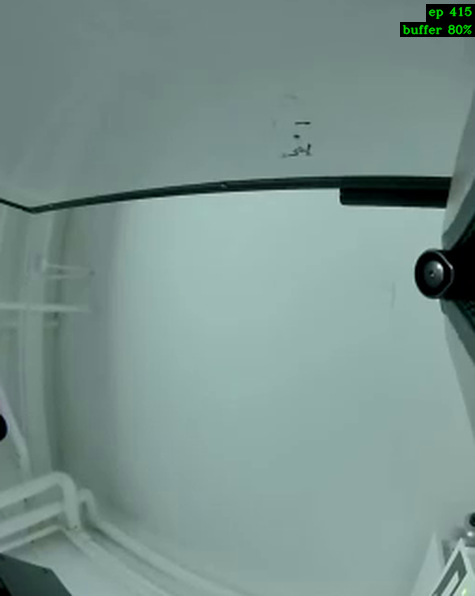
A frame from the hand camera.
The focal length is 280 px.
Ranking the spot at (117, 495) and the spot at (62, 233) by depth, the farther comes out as the spot at (62, 233).
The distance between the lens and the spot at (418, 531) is 1.07 metres.
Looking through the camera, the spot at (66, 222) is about 2.46 metres away.
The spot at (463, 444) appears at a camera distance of 1.01 metres.
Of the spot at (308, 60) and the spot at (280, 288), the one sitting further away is the spot at (280, 288).
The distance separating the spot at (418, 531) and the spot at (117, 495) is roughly 2.19 metres.
